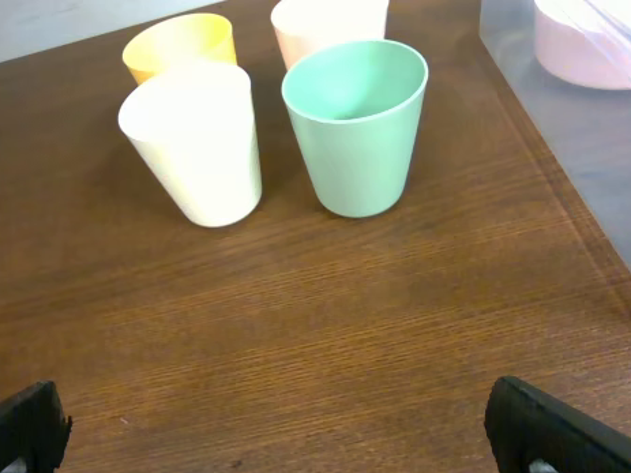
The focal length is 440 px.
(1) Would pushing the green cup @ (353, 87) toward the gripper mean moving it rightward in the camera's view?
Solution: no
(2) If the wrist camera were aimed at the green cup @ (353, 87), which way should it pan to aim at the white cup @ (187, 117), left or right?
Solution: left
